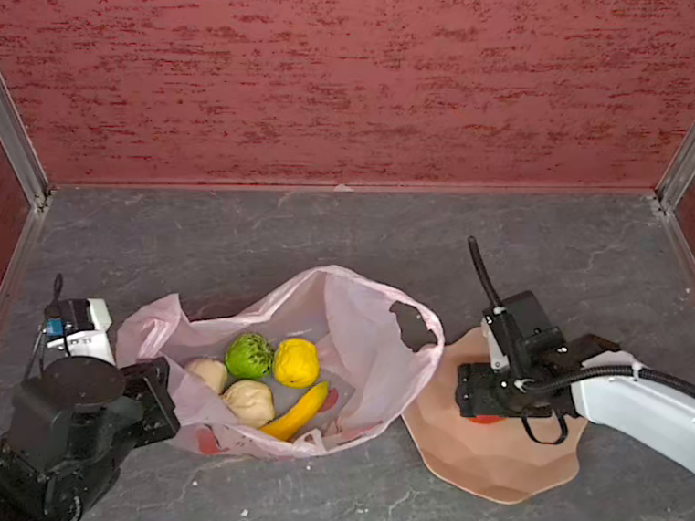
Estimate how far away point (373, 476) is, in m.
0.901
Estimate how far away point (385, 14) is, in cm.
98.8
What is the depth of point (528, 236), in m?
1.176
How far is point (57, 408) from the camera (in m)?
0.445
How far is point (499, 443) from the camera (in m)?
0.912
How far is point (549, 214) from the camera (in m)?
1.224
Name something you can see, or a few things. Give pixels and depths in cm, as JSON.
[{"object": "yellow fake lemon", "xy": [296, 360], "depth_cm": 94.5}]
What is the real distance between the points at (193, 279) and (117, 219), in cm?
21.1
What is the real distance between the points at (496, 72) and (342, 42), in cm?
25.6
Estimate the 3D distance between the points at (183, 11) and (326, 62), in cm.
23.1
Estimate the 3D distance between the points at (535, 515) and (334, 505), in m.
0.264
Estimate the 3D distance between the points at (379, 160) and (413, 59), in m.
0.220
